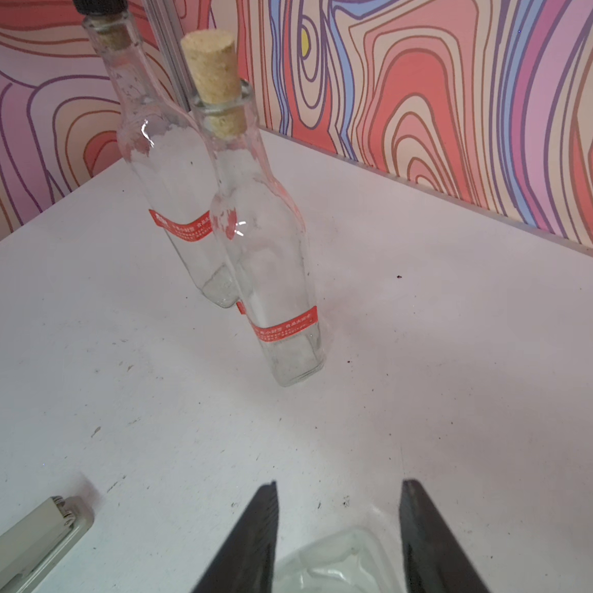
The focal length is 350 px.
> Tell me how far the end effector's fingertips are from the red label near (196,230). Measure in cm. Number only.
28.8
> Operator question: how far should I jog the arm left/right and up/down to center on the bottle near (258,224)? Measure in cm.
left: 5.2; up: 3.5
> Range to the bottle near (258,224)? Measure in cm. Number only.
20.7
